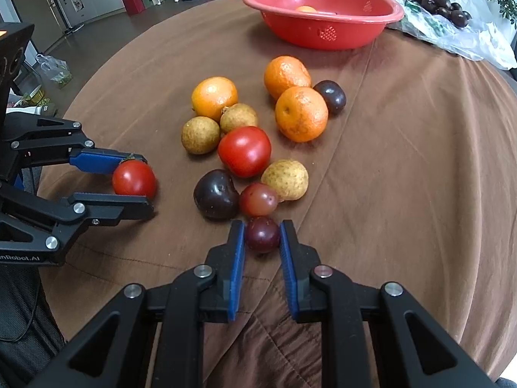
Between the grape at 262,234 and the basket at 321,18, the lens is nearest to the grape.
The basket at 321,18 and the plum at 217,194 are 17 centimetres apart.
